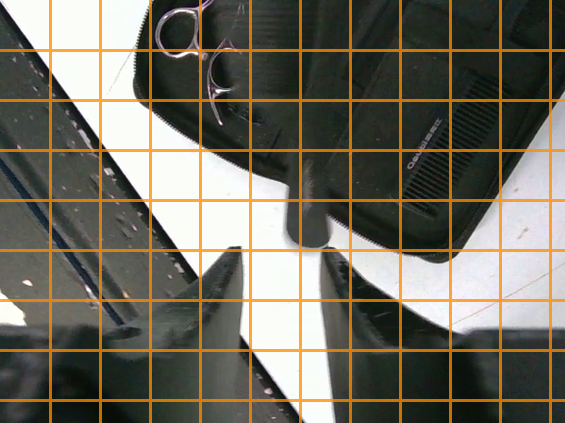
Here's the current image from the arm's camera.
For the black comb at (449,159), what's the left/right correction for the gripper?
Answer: right: 3.5 inches
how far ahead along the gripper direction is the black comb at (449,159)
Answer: 3.1 inches
